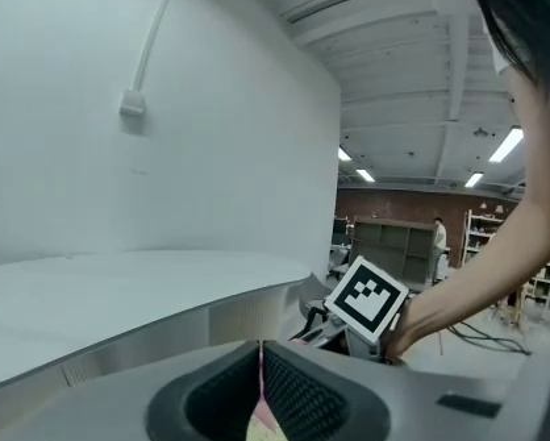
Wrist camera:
In terms of distance to the camera, between the surface at column 423, row 237 and the surface at column 240, row 294 the larger belongs to the surface at column 423, row 237.
The depth of the surface at column 179, row 232 is 84 cm.
Given the surface at column 226, row 130 and the surface at column 315, row 99, the farther one from the lens is the surface at column 315, row 99.
From where the picture was taken, the surface at column 255, row 313 is about 59 cm away.
The surface at column 407, row 277 has a depth from the camera of 188 cm.
